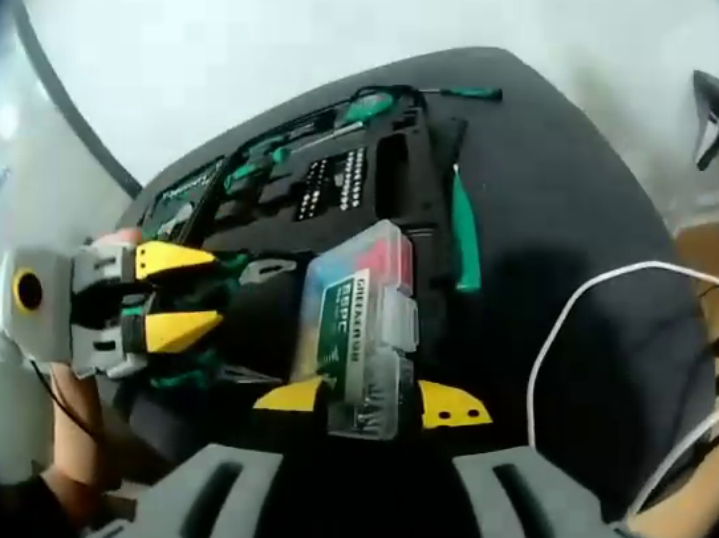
Taking depth into account, the open black toolbox near x=323, y=176 and the green screwdriver near x=464, y=237 are 0.137 m apart.
Taking depth into account, the dark table near x=575, y=203 and the point at x=252, y=131 are 0.536 m apart.
Taking depth into account, the point at x=305, y=302 and the point at x=370, y=47 are 0.524 m apart.
Taking depth into account, the point at x=255, y=154 and the point at x=283, y=97 are 0.301 m apart.
Taking depth into account, the point at x=283, y=62 and the point at x=272, y=170 are 0.374 m apart.
From the lens, the green screwdriver near x=464, y=237 is about 0.178 m away.
Of the open black toolbox near x=323, y=176 and the dark table near x=575, y=203, the lower depth value goes to the dark table.
